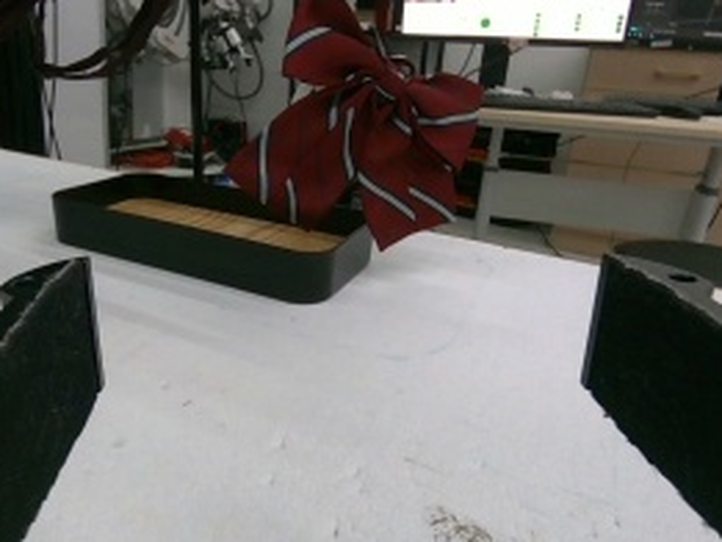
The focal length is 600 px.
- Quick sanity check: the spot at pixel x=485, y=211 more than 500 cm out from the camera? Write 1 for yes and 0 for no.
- 0
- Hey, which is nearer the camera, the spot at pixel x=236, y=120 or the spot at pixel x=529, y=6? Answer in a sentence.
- Of the spot at pixel x=236, y=120 and the spot at pixel x=529, y=6, the one in front from the camera's view is the spot at pixel x=529, y=6.
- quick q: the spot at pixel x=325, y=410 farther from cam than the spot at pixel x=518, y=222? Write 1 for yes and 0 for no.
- 0
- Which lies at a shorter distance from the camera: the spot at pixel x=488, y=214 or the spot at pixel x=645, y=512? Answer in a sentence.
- In the depth comparison of the spot at pixel x=488, y=214 and the spot at pixel x=645, y=512, the closer one is the spot at pixel x=645, y=512.
